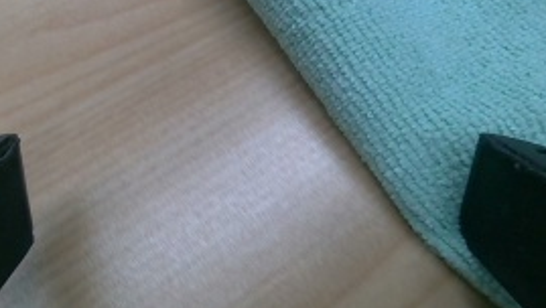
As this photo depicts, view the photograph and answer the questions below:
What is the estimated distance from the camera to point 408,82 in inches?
3.95

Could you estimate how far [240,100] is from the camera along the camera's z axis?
11.5 cm

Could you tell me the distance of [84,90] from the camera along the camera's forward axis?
11.3cm

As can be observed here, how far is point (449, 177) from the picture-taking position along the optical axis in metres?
0.094

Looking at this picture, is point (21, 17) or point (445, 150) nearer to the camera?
point (445, 150)

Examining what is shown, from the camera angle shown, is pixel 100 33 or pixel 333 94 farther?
pixel 100 33

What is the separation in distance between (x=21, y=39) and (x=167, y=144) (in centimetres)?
5.6

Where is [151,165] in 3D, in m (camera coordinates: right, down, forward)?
(-0.030, 0.003, 0.106)

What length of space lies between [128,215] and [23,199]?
2.8 centimetres

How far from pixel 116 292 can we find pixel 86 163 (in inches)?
1.30

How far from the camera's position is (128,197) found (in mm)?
102

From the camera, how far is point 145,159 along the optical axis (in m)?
0.107

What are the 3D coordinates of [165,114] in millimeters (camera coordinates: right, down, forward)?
(-28, -10, 112)

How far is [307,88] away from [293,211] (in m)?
0.034

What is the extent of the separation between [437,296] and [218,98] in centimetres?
6.9

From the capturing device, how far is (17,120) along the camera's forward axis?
108mm

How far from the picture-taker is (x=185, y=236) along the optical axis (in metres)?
0.100

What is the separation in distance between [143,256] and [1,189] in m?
0.036

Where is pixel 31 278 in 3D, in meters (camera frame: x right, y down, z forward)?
(-0.055, 0.028, 0.093)

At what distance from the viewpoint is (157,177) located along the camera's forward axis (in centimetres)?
10.5
